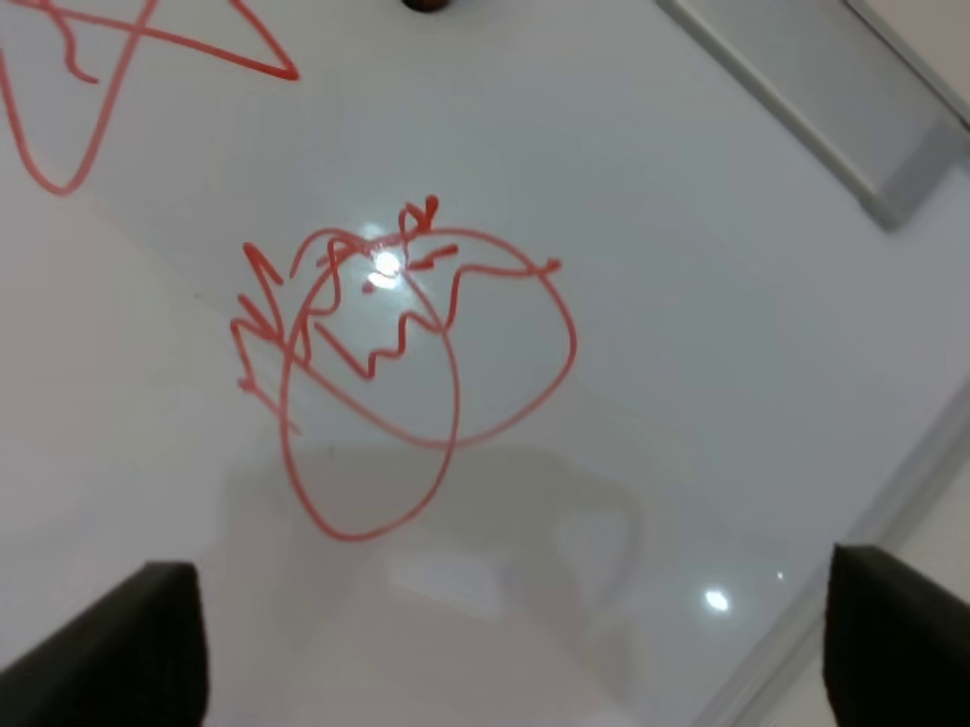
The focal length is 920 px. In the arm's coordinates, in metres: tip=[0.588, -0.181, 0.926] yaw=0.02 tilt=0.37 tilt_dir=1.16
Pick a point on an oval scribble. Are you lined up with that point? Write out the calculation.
Oval scribble: pixel (402, 365)
Where the gripper would land: (387, 420)
Error right in the image ~ 0.004 m
Error up in the image ~ 0.017 m
Image right, in the arm's axes = (cos(yaw), sin(yaw)) = (cos(0.02), sin(0.02)) = (1.000, 0.020)
Image up, in the arm's axes = (-sin(yaw), cos(yaw)) = (-0.020, 1.000)
Move = error right * image right + error up * image up = 0.004 * (1.000, 0.020) + 0.017 * (-0.020, 1.000) = (0.004, 0.017) m
Goal = tip + move = (0.588, -0.181) + (0.004, 0.017) = (0.592, -0.164) m
Length of the move = sqrt(0.004**2 + 0.017**2) = 0.017 m
Lined up (within 0.02 m)? 0.017 < 0.02, so yes
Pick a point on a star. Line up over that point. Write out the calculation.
Star: pixel (91, 78)
Where the gripper would land: (387, 420)
Error right in the image ~ -0.088 m
Error up in the image ~ 0.105 m
Image right, in the arm's axes = (cos(yaw), sin(yaw)) = (cos(0.02), sin(0.02)) = (1.000, 0.020)
Image up, in the arm's axes = (-sin(yaw), cos(yaw)) = (-0.020, 1.000)
Move = error right * image right + error up * image up = -0.088 * (1.000, 0.020) + 0.105 * (-0.020, 1.000) = (-0.090, 0.103) m
Goal = tip + move = (0.588, -0.181) + (-0.090, 0.103) = (0.498, -0.078) m
Length of the move = sqrt((-0.090)**2 + 0.103**2) = 0.137 m
Lined up already (within 0.02 m)? 0.137 >= 0.02, so no
